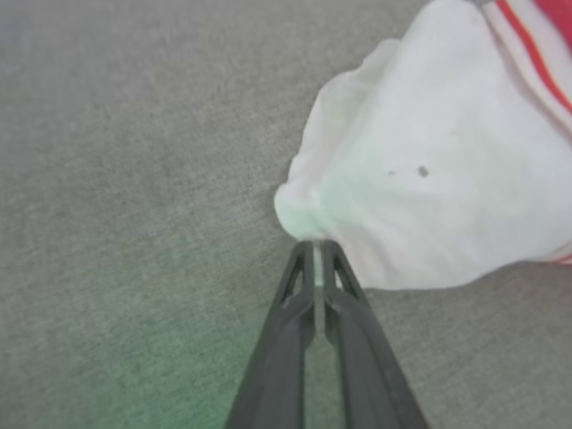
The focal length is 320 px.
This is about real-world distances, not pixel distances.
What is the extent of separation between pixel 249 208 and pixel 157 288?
51 mm

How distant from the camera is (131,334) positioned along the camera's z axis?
139mm

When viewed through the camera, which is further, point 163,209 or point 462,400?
point 163,209

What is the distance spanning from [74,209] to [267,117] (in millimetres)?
101

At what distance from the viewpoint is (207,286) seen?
0.470 ft

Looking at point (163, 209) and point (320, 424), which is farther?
point (163, 209)

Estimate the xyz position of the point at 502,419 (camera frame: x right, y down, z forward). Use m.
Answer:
(0.082, 0.078, 0.117)

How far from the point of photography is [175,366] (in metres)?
0.13

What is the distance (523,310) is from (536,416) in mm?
40

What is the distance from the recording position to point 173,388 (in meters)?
0.13

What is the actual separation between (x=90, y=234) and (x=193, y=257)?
50mm

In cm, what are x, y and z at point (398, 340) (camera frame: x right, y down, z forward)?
(4.5, 5.1, 12.8)

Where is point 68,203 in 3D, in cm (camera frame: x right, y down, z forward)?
(-10.1, -0.5, 16.2)

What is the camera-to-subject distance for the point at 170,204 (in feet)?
0.52

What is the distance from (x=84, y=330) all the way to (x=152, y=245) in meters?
0.04

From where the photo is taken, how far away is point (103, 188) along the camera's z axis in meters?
0.16

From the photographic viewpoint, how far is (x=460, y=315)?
0.13 meters

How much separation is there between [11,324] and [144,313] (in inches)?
2.25

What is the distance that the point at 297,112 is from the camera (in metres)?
0.17

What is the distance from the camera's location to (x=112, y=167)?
0.17m
